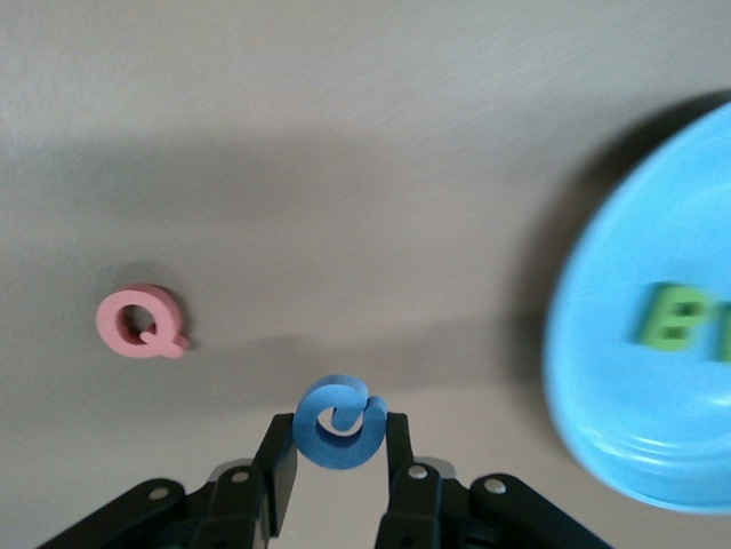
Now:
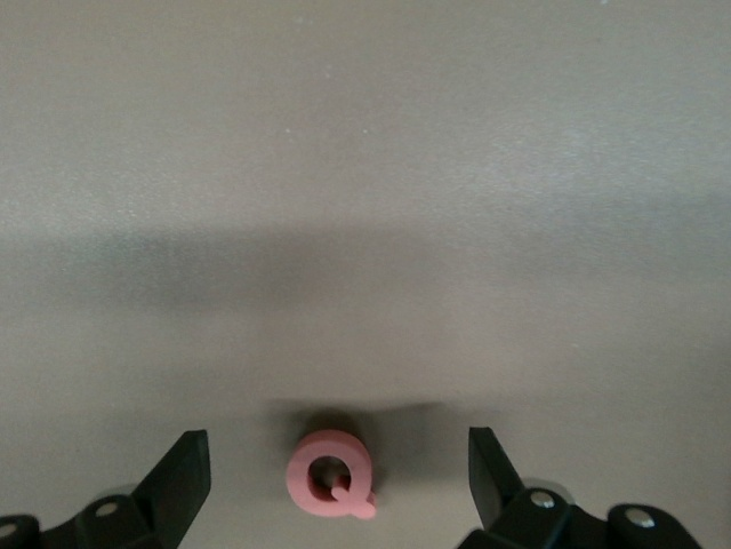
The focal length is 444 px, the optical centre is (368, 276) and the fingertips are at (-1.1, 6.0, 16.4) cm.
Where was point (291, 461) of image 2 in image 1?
[102, 304]
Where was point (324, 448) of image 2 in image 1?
[134, 298]
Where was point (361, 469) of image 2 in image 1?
[163, 315]
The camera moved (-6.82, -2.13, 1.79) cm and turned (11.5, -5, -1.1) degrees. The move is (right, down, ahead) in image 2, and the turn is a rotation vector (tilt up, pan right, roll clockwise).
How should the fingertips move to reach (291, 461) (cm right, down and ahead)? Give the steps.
Match in image 1: (102, 304)
Lens distortion: small
Corrected for the turn = (102, 304) rotated by (-11.5, 5, 1.1) degrees = (144, 388)
Parallax in x = 144 − 291 = -147 px
Pixels from centre = 144 − 368 = -224 px
Depth = (focal length × move right − pixels from centre × move ahead) / parallax = (444 × (-6.82) − (-224) × 1.79) / (-147) = (-3028.08 − (-400.96)) / (-147) = -2627.12 / (-147) = 17.9 cm
Right of the camera = (x − centre x) × depth / focal length = (291 − 368) × 17.9 / 444 = -3.1 cm
Down from the camera = (y − centre y) × depth / focal length = (461 − 276) × 17.9 / 444 = 7.5 cm
Offset = (right, down, depth) − fingertips = (-3.1, 7.5, 17.9) − (-1.1, 6.0, 16.4) = (-2.0, 1.5, 1.5) cm
Between the fingers? maybe
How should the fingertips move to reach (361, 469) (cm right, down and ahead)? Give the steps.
Match in image 1: (163, 315)
Lens distortion: small
Corrected for the turn = (163, 315) rotated by (-11.5, 5, 1.1) degrees = (200, 401)
Parallax in x = 200 − 361 = -161 px
Pixels from centre = 200 − 368 = -168 px
Depth = (focal length × move right − pixels from centre × move ahead) / parallax = (444 × (-6.82) − (-168) × 1.79) / (-161) = (-3028.08 − (-300.72)) / (-161) = -2727.36 / (-161) = 16.9 cm
Right of the camera = (x − centre x) × depth / focal length = (361 − 368) × 16.9 / 444 = -0.3 cm
Down from the camera = (y − centre y) × depth / focal length = (469 − 276) × 16.9 / 444 = 7.3 cm
Offset = (right, down, depth) − fingertips = (-0.3, 7.3, 16.9) − (-1.1, 6.0, 16.4) = (0.8, 1.3, 0.5) cm
Between the fingers? maybe
